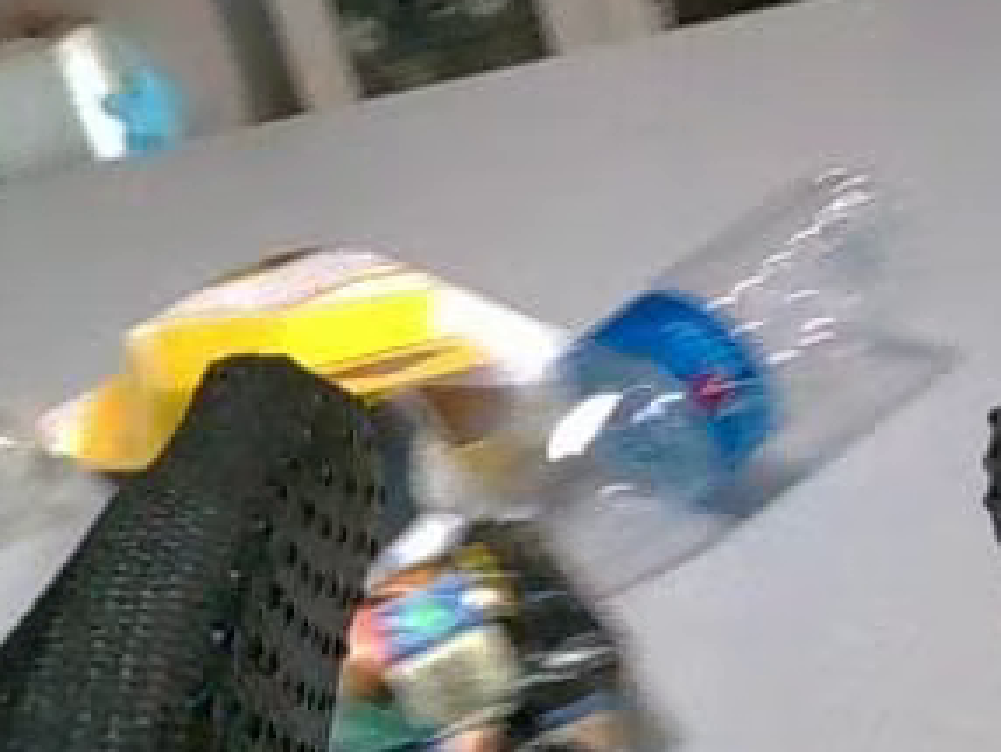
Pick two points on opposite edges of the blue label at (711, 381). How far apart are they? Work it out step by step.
Actual size ~ 4.3 cm
Opposite edges: (626, 304), (768, 434)
Apparent size = sqrt((768 - 626)**2 + (434 - 304)**2) = 193 px
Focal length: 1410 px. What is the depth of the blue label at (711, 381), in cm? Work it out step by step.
Distance = focal length * actual size / apparent size = 1410 * 4.3 / 193 = 31.4 cm
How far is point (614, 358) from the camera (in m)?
0.311
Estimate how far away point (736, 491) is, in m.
0.326
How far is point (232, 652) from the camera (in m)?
0.070
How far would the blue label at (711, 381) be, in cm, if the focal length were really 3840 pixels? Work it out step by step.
Distance = focal length * actual size / apparent size = 3840 * 4.3 / 193 = 85.6 cm
